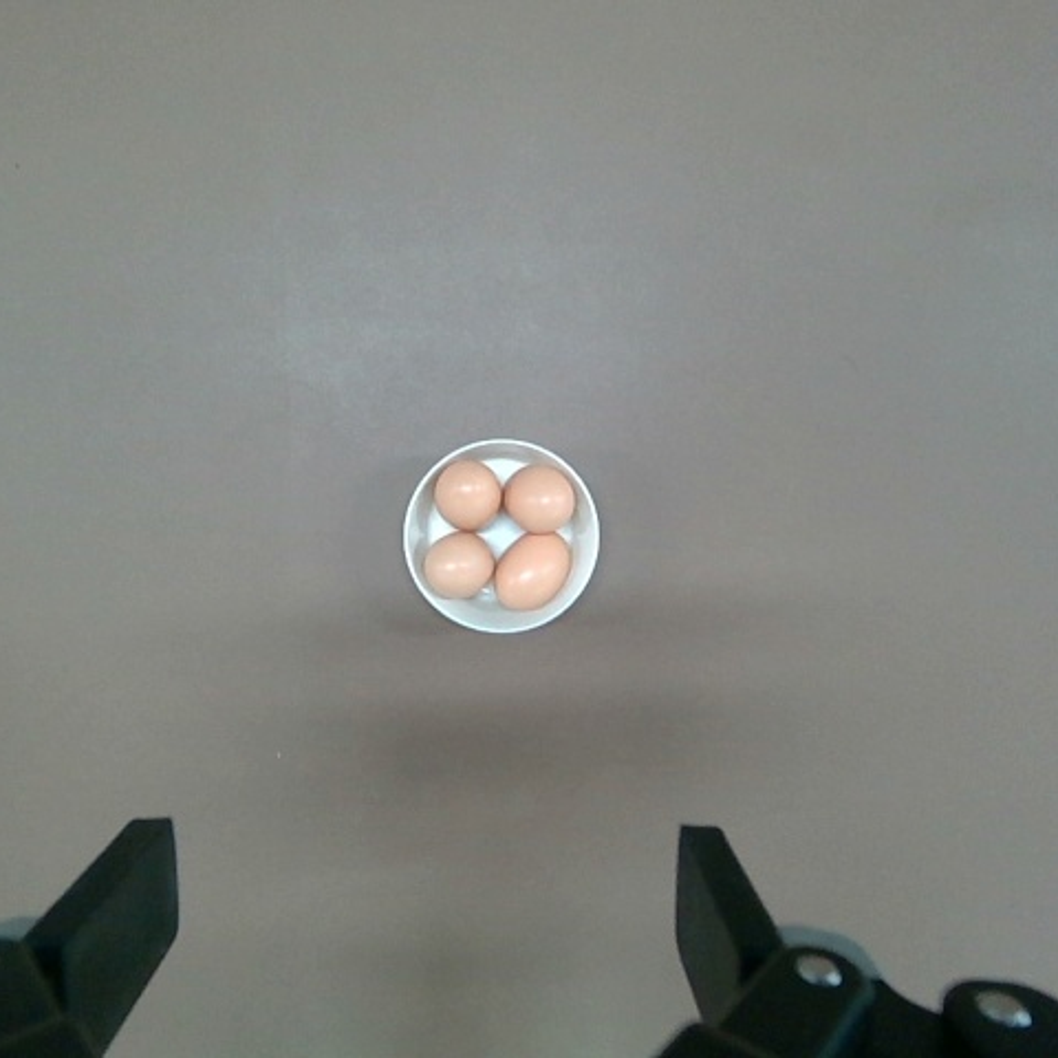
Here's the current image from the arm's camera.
If both sat the same distance from one lamp, which of the topmost egg near (541, 501) or the white bowl near (501, 452) would cast the smaller shadow?
=> the topmost egg
Which of the white bowl near (501, 452) or the small oval orange-brown egg near (532, 571) would a compact lightbox less easily hold for photographing?
=> the white bowl
